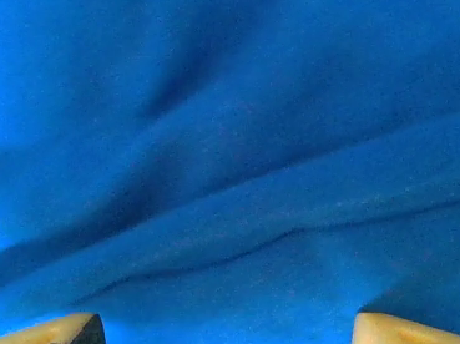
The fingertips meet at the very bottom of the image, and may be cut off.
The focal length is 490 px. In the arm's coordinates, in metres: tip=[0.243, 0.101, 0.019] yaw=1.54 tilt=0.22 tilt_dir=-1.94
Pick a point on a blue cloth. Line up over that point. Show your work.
Blue cloth: pixel (220, 100)
Where the gripper would land: (231, 324)
Offset right in the picture ~ -0.002 m
Offset up in the picture ~ 0.045 m
Picture right, in the arm's axes = (cos(yaw), sin(yaw)) = (cos(1.54), sin(1.54)) = (0.031, 1.000)
Picture up, in the arm's axes = (-sin(yaw), cos(yaw)) = (-1.000, 0.031)
Move = offset right * picture right + offset up * picture up = -0.002 * (0.031, 1.000) + 0.045 * (-1.000, 0.031) = (-0.045, -0.001) m
Goal = tip + move = (0.243, 0.101) + (-0.045, -0.001) = (0.198, 0.100) m
Distance to move = sqrt((-0.045)**2 + (-0.001)**2) = 0.045 m
Already lined up (within 0.02 m)? 0.045 >= 0.02, so no
